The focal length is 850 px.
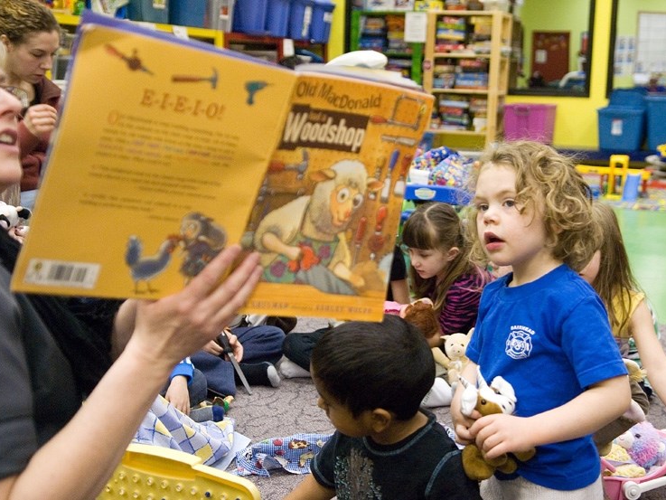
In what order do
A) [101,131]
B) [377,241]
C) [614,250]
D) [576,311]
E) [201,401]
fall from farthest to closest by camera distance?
[201,401], [614,250], [576,311], [377,241], [101,131]

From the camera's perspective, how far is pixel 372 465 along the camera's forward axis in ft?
5.04

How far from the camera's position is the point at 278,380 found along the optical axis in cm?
325

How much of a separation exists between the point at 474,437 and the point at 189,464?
1.68 ft

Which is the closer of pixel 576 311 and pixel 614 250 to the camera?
pixel 576 311

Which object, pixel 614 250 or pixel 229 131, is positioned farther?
pixel 614 250

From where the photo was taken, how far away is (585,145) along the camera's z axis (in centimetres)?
991

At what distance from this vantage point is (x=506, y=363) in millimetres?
1491

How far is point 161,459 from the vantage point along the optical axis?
5.15ft

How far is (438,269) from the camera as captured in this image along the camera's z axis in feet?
10.5

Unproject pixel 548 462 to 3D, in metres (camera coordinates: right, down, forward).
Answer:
(0.37, 0.37, 1.48)

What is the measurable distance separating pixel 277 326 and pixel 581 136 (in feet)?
23.4

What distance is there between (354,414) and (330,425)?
1.36 m

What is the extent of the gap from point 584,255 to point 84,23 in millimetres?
1059

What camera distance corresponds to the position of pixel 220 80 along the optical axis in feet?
2.69

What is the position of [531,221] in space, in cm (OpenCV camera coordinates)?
(34, -5, 148)

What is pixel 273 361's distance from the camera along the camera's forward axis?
3.43 m

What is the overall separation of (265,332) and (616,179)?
5.78 meters

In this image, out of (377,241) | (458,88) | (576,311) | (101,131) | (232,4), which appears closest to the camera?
(101,131)

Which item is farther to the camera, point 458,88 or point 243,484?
point 458,88

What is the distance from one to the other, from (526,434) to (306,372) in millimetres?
2007

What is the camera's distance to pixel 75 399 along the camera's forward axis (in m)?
1.00

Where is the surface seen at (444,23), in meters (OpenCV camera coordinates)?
(1.12, -2.27, 8.57)
